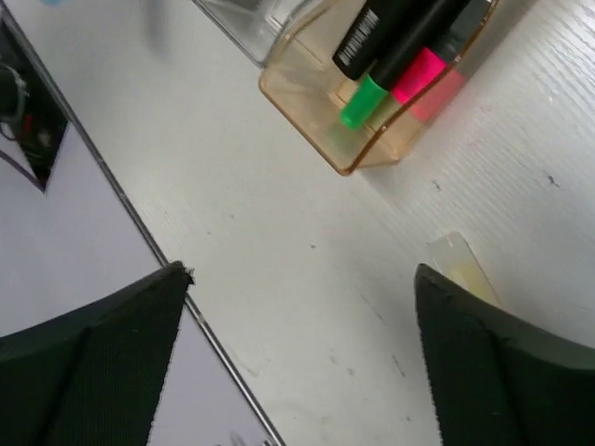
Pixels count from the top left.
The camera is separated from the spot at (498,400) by 8.0 centimetres.
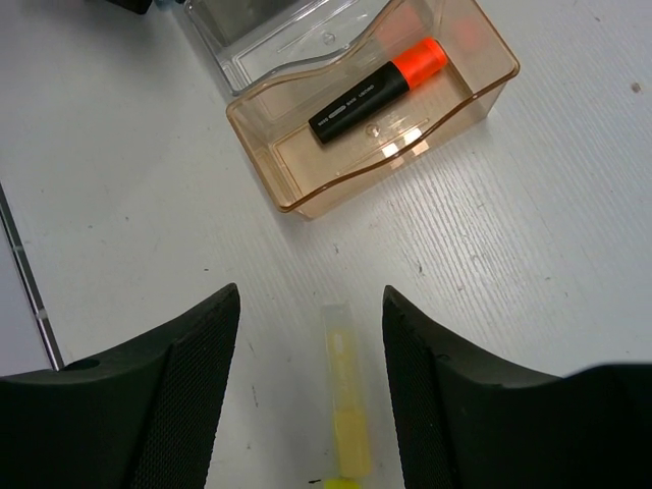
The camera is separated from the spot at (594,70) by 27.3 centimetres.
